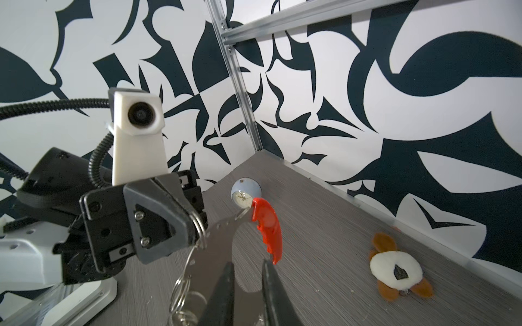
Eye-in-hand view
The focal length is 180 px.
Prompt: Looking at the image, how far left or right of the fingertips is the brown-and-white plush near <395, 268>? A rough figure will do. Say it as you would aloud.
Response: Right by twenty-six centimetres

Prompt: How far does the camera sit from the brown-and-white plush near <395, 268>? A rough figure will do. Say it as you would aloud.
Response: Thirty-two centimetres

